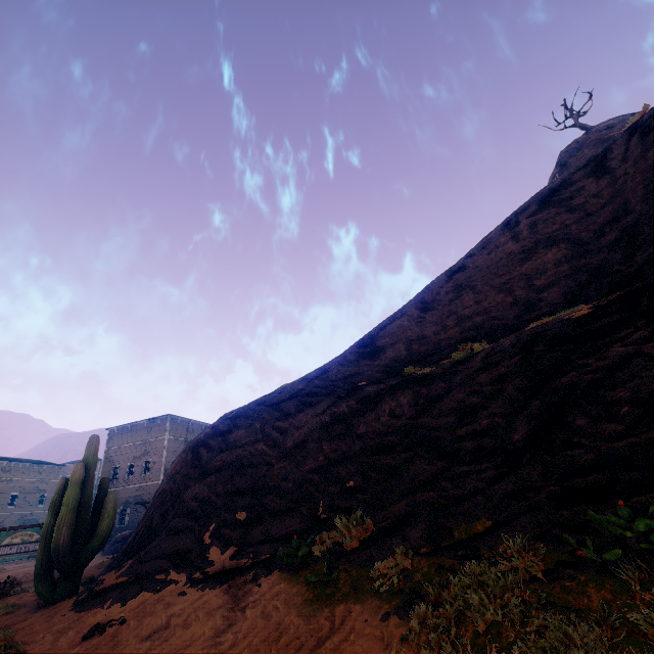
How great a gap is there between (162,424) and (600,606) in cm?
3609

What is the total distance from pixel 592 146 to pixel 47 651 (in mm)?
28024

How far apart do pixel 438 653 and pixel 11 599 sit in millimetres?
13078

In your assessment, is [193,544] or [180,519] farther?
[180,519]

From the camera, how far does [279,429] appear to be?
1156 centimetres

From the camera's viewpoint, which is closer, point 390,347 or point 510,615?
point 510,615

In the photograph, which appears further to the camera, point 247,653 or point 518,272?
point 518,272

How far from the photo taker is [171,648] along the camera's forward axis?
4496 millimetres

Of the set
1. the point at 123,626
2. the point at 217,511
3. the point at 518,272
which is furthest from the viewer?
the point at 518,272

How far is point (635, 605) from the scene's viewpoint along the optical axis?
2.79 meters

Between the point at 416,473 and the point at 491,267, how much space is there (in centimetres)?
954

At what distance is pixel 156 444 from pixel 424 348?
3017 centimetres

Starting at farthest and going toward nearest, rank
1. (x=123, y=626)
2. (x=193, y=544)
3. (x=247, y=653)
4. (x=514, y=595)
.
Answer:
(x=193, y=544), (x=123, y=626), (x=247, y=653), (x=514, y=595)

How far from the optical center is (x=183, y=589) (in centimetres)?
624

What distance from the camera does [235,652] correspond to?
4.05 meters

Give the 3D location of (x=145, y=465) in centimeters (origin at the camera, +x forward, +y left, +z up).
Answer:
(3170, 1759, -1342)

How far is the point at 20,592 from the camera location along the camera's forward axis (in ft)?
34.7

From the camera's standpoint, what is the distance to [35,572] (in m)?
8.41

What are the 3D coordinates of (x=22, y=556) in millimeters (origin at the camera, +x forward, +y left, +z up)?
(13984, 13001, -9811)

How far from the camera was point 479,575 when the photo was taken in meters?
3.89

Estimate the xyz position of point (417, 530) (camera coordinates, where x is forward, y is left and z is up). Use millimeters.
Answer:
(5434, -1503, -3388)

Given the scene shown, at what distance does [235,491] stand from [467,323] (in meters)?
9.67

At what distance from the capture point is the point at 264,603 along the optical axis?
16.6 feet
